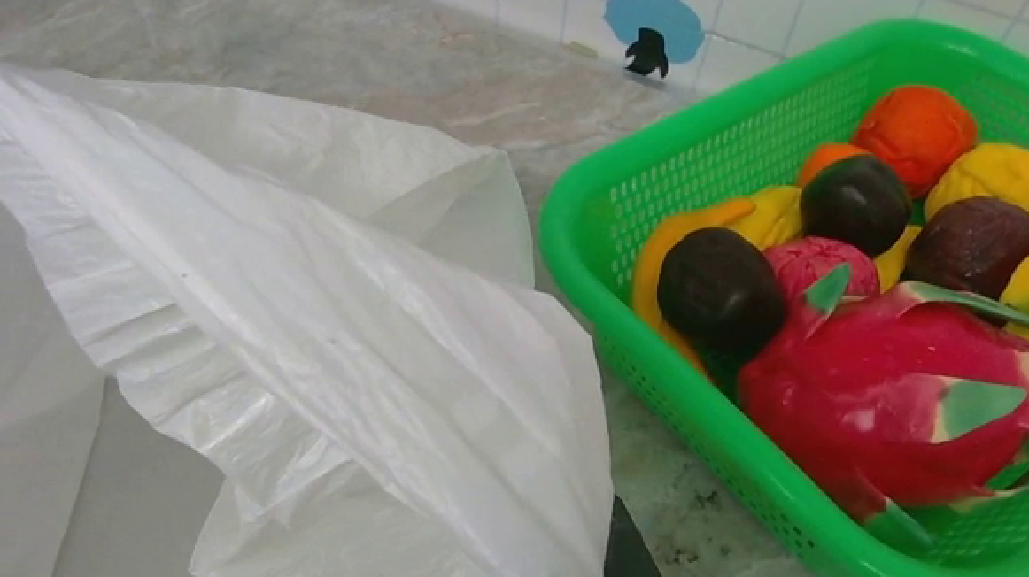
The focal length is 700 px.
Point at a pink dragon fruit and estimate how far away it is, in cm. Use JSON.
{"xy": [898, 399], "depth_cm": 25.9}
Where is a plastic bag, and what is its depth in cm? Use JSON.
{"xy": [296, 278], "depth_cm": 8.9}
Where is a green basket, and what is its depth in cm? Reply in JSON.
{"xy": [1005, 561], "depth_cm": 24.1}
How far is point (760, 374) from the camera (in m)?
0.292
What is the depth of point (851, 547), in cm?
23.3
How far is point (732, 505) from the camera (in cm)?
34.1
